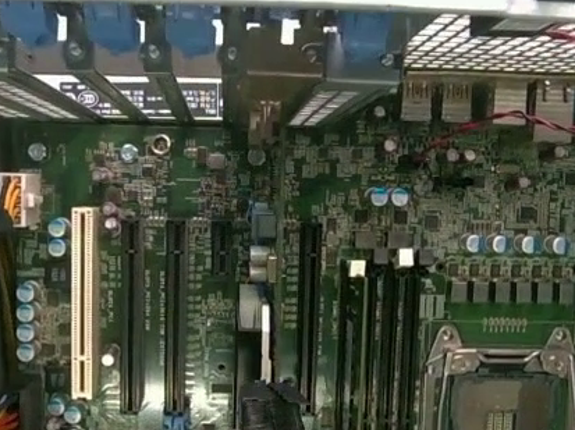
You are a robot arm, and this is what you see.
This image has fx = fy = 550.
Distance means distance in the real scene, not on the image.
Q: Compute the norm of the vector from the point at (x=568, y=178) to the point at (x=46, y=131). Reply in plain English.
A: Somewhere around 0.24 meters.
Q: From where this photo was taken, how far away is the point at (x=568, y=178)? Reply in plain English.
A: Roughly 0.27 meters.
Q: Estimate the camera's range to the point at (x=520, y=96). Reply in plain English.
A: Around 0.24 meters.
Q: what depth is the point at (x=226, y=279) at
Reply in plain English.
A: Its depth is about 0.25 meters.
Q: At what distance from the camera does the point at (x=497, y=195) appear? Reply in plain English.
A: It's about 0.27 meters away.
